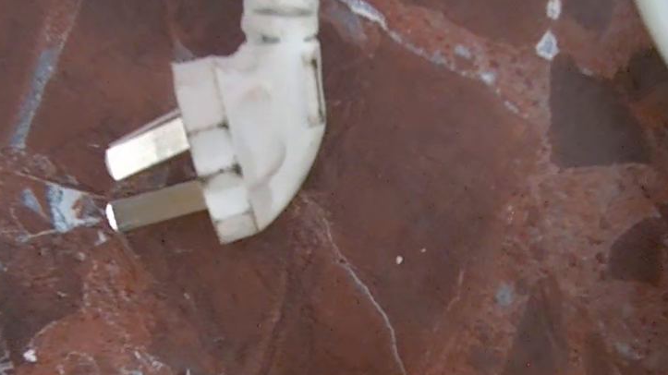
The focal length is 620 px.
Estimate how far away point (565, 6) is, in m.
0.156
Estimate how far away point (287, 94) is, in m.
0.120
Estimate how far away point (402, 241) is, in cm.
15.1
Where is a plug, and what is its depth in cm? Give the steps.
Pixel: (248, 119)
Edges: (183, 62), (316, 155)
Apparent span = sqrt((316 - 183)^2 + (155 - 62)^2) = 162 px
Real span: about 3.0 cm
Distance from the camera = focal length * real span / apparent span = 620 * 3.0 / 162 = 11.5 cm
